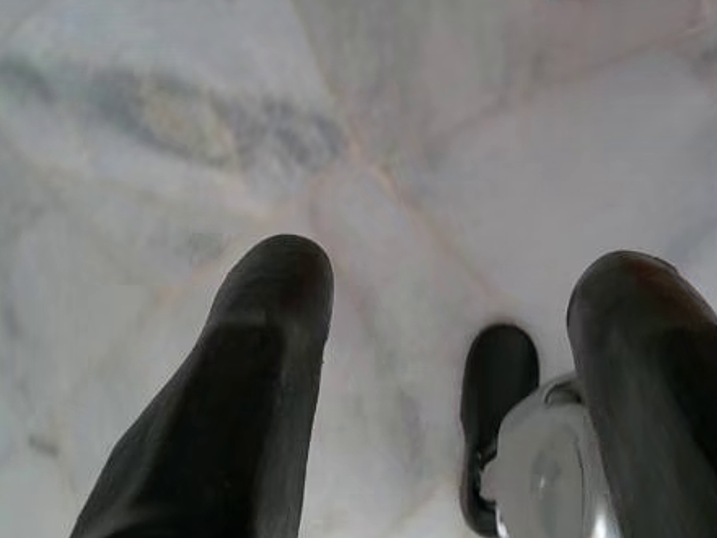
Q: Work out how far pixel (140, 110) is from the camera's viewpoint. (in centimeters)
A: 65.8 centimeters
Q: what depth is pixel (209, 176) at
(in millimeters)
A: 648 millimeters
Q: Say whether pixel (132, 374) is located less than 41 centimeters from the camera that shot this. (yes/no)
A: no
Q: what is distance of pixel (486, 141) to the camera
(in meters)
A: 0.618 meters
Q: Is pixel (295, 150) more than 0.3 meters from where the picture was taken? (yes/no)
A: yes
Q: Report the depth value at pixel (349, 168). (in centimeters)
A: 63.3 centimeters
